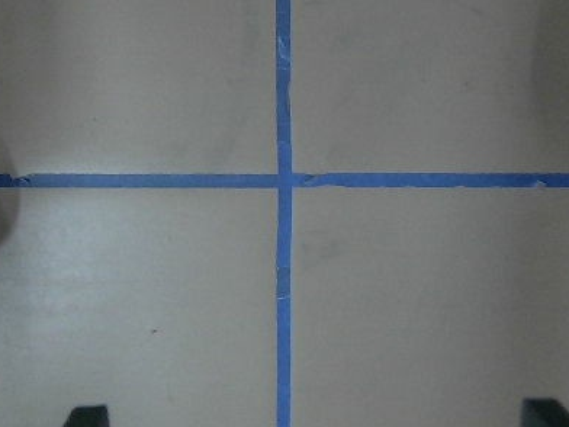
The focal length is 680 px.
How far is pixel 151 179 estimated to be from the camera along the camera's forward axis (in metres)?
0.462

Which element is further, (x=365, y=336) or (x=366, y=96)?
(x=365, y=336)

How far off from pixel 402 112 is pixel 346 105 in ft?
0.127

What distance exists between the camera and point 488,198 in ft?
1.548

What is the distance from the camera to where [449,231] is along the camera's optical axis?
47.6cm

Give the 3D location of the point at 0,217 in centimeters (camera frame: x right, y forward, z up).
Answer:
(-19.8, 46.6, -0.3)

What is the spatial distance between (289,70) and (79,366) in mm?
259

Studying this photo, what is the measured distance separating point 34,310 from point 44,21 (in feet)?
0.663

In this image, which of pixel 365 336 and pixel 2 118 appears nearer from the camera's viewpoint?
pixel 2 118

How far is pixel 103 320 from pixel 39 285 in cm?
5.1

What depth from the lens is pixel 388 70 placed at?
0.452 m

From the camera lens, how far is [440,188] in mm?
469

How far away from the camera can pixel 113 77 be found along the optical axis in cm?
44.8

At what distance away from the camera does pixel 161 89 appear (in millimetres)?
450

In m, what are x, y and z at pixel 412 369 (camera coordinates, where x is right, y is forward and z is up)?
(0.092, 0.497, -0.112)

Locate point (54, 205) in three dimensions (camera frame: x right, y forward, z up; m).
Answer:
(-0.160, 0.465, 0.006)

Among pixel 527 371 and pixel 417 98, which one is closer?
pixel 417 98

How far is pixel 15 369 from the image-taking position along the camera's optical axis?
489mm

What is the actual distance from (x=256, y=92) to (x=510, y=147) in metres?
0.177

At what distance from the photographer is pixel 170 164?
46.1cm

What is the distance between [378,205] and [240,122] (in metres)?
0.111
